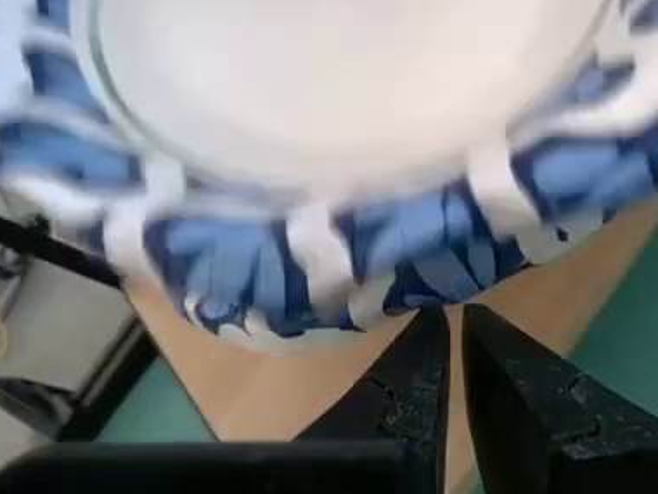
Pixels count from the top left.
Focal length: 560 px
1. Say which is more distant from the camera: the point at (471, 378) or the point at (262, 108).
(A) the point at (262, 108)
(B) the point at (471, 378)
A
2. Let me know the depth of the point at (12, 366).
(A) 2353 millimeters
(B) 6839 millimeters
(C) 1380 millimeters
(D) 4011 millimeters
A
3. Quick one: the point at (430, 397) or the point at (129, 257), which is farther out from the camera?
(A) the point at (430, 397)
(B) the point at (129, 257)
B
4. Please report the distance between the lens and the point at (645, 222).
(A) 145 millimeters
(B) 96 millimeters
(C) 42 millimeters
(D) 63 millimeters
A
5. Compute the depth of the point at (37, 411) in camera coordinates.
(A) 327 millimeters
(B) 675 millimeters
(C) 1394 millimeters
A
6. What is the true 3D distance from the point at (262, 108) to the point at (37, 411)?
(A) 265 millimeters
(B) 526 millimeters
A
